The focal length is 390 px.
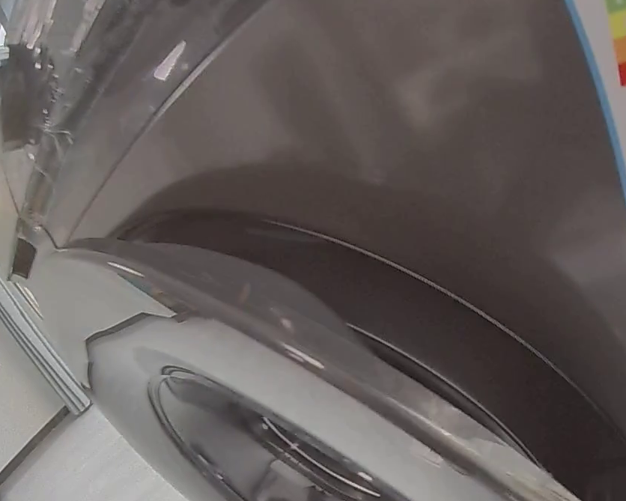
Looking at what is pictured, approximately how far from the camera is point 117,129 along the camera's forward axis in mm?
152

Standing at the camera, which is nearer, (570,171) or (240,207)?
(570,171)

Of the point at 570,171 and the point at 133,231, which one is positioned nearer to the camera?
the point at 570,171

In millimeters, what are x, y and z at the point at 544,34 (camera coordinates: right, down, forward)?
(45, -47, 68)

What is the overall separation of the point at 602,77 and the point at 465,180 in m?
0.040

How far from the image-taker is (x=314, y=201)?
122 mm

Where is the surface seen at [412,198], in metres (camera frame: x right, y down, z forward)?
(0.026, -0.015, 0.104)

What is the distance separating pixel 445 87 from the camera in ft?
0.280

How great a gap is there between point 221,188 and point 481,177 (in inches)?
3.50

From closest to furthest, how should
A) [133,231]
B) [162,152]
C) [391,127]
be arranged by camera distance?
[391,127], [162,152], [133,231]

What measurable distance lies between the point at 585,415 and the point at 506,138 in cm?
9.3

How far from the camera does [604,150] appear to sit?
71 millimetres

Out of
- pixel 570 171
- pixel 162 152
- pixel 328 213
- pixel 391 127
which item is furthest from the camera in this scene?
pixel 162 152

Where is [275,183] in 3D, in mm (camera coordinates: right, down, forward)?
(-12, -21, 127)

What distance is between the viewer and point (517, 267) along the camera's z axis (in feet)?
0.313

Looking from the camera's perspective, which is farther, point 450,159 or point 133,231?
point 133,231

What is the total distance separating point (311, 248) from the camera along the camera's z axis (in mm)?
133

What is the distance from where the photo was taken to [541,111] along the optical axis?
7.6 cm

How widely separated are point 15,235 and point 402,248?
1.007ft

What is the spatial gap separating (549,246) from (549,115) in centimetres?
3.2

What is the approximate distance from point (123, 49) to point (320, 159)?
0.263ft

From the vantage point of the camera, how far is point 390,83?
9.2cm

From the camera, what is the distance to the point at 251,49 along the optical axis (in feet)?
0.349
